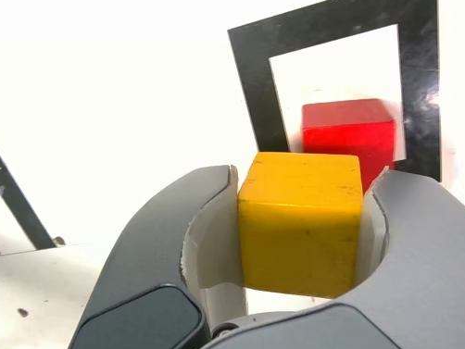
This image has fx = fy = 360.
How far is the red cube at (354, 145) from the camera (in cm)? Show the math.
Physical size ≈ 4.1 cm
Endpoints: (301, 145), (395, 145)
Size in the image = 395 - 301 = 94 px
Depth = focal length * physical size / size in the image = 360 * 4.1 / 94 = 15.7 cm
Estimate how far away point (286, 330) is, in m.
0.059
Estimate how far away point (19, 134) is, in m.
0.229
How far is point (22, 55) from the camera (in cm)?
20.3
